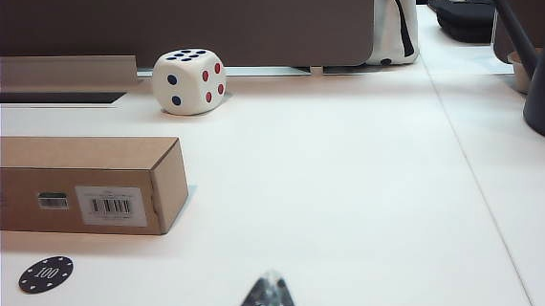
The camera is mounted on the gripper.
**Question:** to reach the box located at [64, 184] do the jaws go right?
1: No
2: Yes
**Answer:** 1

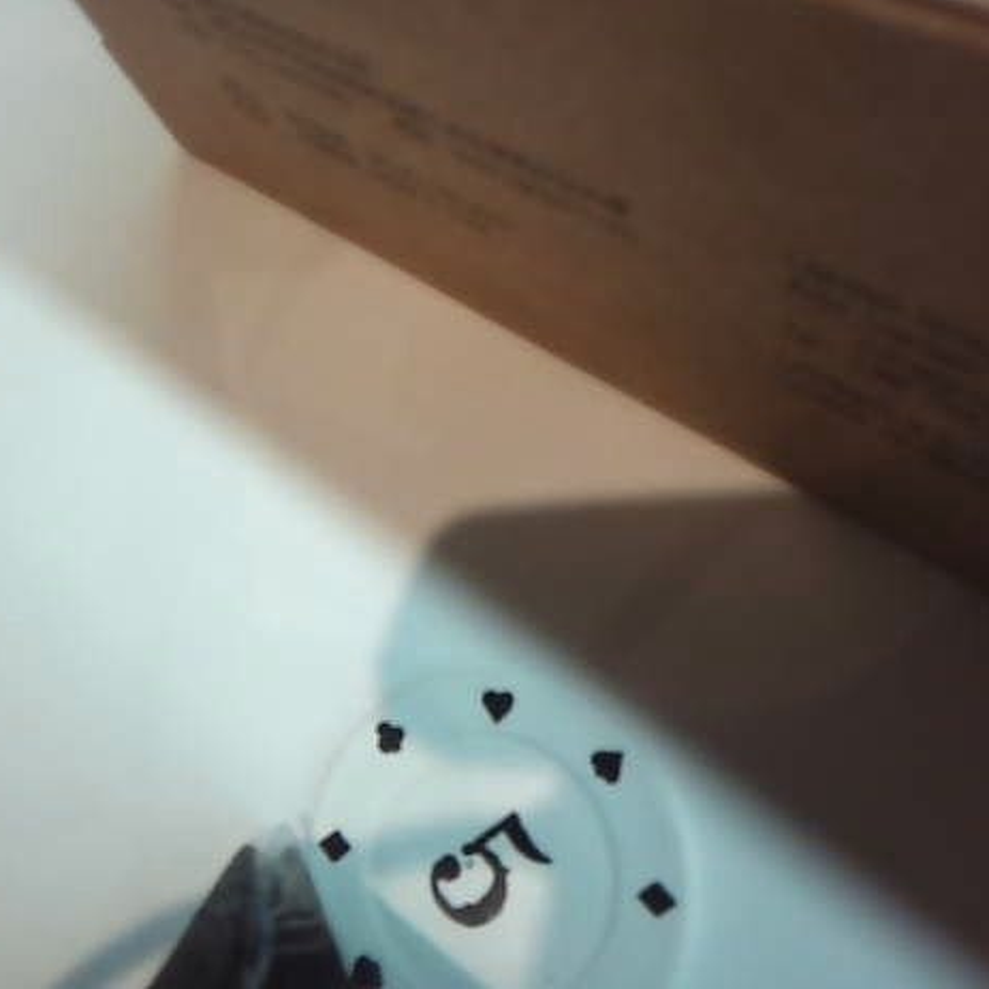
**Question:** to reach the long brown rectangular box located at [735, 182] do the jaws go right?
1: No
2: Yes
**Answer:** 2

